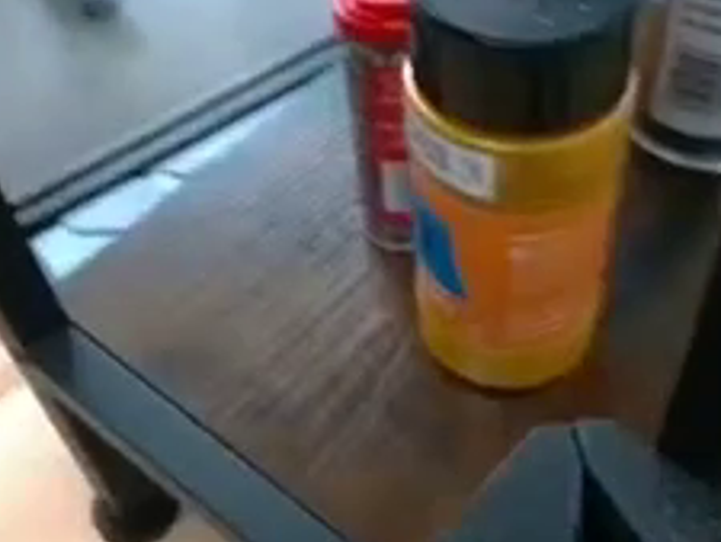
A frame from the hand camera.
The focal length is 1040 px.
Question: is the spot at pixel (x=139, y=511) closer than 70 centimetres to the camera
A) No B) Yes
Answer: B

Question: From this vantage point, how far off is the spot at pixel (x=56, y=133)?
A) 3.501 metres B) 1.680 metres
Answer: B

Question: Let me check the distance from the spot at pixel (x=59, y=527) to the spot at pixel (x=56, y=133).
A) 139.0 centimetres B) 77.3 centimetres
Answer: A

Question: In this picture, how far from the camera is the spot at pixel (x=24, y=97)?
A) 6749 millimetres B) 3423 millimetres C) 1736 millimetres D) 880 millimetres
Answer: C

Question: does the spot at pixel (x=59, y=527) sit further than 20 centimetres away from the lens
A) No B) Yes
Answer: B

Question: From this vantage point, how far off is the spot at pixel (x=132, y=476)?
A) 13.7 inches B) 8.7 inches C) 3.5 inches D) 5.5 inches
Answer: A

